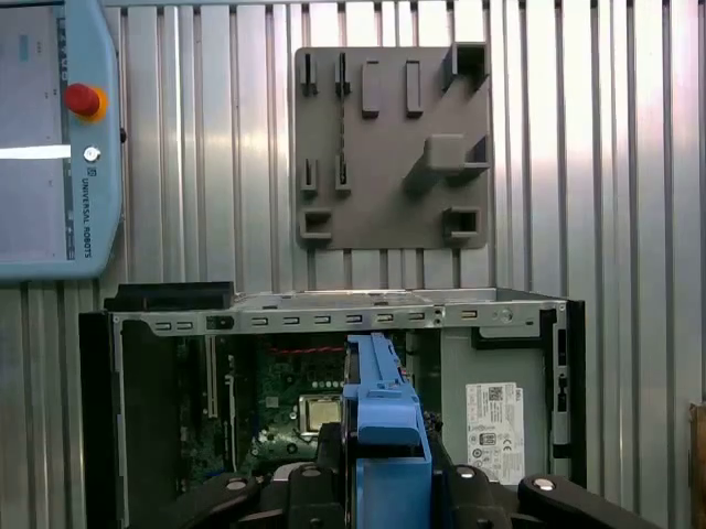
point (x=428, y=251) range from camera (centimeters):
47.7
the power supply at pixel (x=495, y=413) depth from viewpoint (centimeters):
32.4
depth reading for point (x=319, y=499) (centimeters):
9.9
depth of point (x=515, y=351) (centimeters):
32.2
camera range gap point (x=109, y=239) over point (x=536, y=424) (centimeters):
11.1
deeper of point (x=613, y=220) and point (x=212, y=490):
point (x=613, y=220)
the teach pendant at pixel (x=50, y=142) depth (centimeters):
43.9
measured distance point (x=319, y=499) to the teach pendant at pixel (x=50, y=142) (centimeters):
48.8
